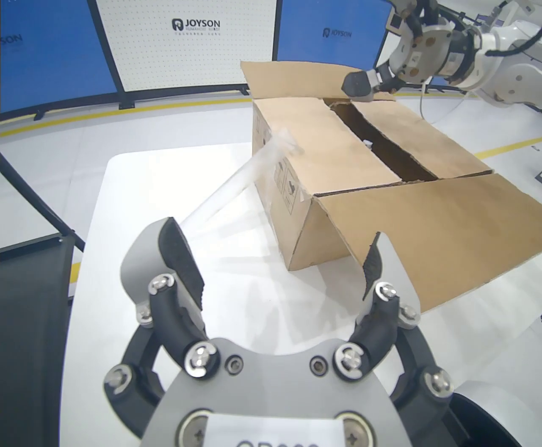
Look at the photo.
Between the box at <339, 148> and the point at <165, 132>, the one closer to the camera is the box at <339, 148>.
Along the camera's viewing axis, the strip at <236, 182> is 10.0 inches out.
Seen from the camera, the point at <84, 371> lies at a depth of 8.4 inches.
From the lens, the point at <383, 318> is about 2.9 inches away.
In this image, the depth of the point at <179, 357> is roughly 2.4 inches.
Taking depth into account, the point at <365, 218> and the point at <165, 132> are 75.6 inches apart.
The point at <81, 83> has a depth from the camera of 63.3 inches.
